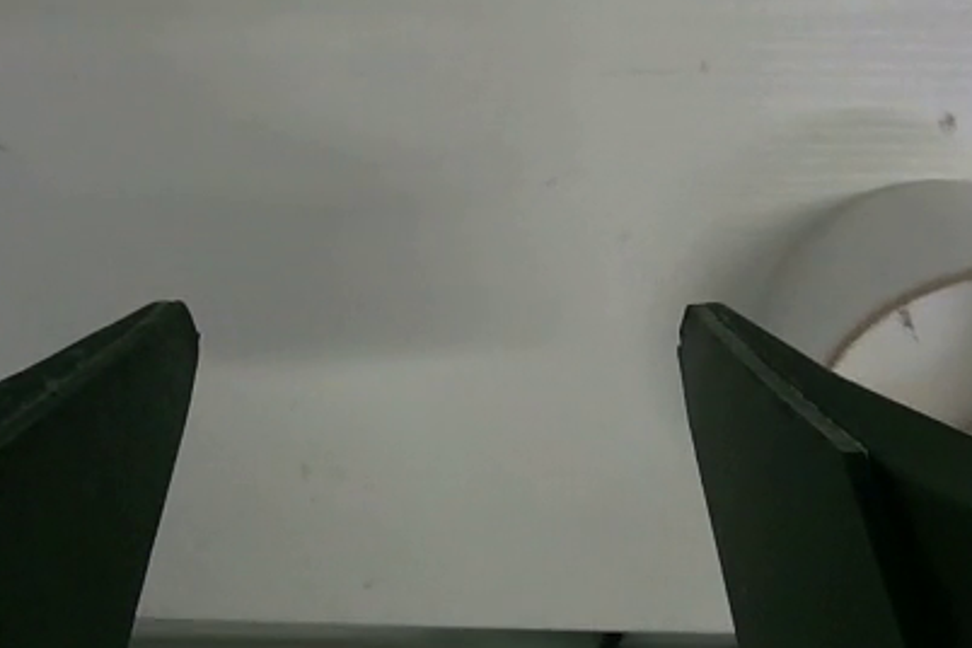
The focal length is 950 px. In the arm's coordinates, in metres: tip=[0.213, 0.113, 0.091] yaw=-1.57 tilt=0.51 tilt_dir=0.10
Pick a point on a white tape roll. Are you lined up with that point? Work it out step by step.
White tape roll: pixel (961, 267)
Spot straight below the gripper: (470, 145)
Offset right in the picture: about 0.105 m
Offset up in the picture: about -0.012 m
Picture right, in the arm's axes = (cos(yaw), sin(yaw)) = (cos(-1.57), sin(-1.57)) = (0.001, -1.000)
Picture up, in the arm's axes = (-sin(yaw), cos(yaw)) = (1.000, 0.001)
Move = offset right * picture right + offset up * picture up = 0.105 * (0.001, -1.000) + (-0.012) * (1.000, 0.001) = (-0.012, -0.105) m
Target = tip + move = (0.213, 0.113) + (-0.012, -0.105) = (0.201, 0.008) m
Length of the move = sqrt((-0.012)^2 + (-0.105)^2) = 0.106 m
Lined up (within 0.02 m)? 0.106 >= 0.02, so no
